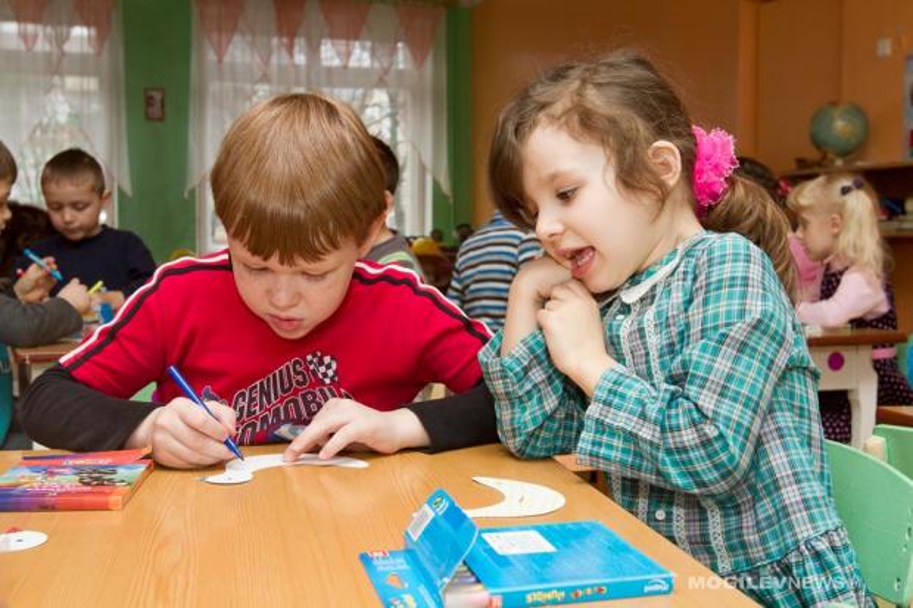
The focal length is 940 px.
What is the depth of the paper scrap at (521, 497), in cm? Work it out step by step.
Opposite edges: (465, 509), (560, 509)
Real size ≈ 9.0 cm
Apparent size = 560 − 465 = 95 px
Distance = focal length × real size / apparent size = 940 × 9.0 / 95 = 89.1 cm
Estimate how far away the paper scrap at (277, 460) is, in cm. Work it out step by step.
Opposite edges: (204, 481), (365, 460)
Real size ≈ 18.0 cm
Apparent size = √((365 − 204)² + (481 − 460)²) = 162 px
Distance = focal length × real size / apparent size = 940 × 18.0 / 162 = 104.4 cm
